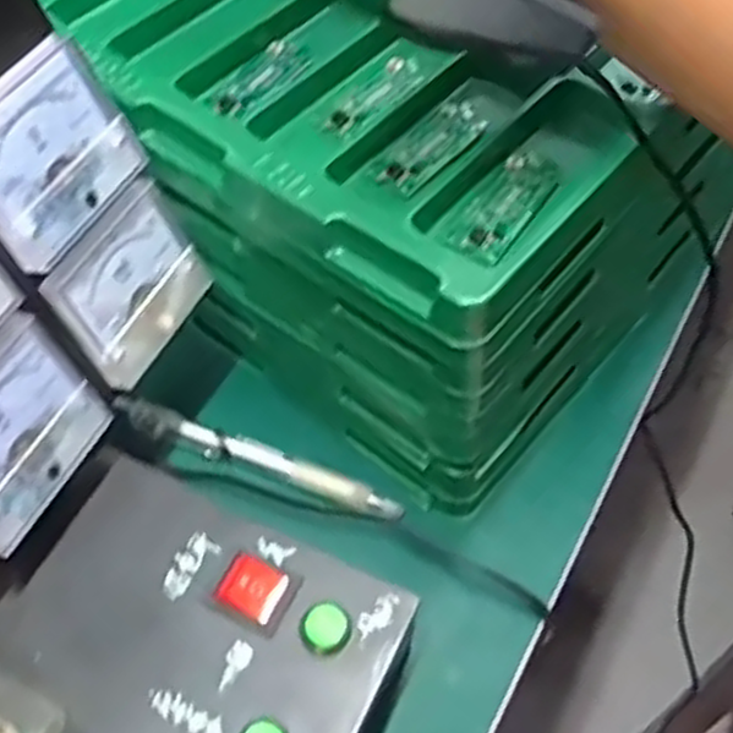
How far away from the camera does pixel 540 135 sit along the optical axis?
0.382 metres

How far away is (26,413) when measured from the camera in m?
0.330

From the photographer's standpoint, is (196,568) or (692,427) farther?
(692,427)

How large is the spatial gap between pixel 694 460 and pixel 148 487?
1150mm

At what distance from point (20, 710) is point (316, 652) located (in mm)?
102

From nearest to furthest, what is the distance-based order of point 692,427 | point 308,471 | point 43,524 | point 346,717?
point 346,717 → point 43,524 → point 308,471 → point 692,427

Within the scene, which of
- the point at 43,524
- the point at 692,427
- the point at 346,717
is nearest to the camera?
the point at 346,717

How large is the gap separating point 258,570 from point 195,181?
159 mm

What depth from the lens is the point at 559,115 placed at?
15.40 inches

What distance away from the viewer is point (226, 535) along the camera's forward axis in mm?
362

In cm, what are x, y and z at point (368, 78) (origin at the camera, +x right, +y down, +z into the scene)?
(0.1, -12.6, 39.7)

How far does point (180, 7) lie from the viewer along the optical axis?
0.483 meters

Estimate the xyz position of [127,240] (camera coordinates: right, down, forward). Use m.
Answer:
(-0.095, -0.050, 0.361)

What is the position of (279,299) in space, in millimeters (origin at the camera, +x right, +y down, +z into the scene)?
(-38, -30, 397)

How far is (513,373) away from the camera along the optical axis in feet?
1.230

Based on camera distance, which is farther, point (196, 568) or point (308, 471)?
point (308, 471)

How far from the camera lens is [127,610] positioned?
0.342 m

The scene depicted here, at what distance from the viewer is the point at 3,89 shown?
0.991 ft

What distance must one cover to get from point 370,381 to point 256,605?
105 millimetres

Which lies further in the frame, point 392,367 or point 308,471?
point 308,471

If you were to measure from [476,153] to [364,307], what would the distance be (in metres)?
0.081

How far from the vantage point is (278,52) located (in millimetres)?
408

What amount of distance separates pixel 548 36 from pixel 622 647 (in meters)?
0.919
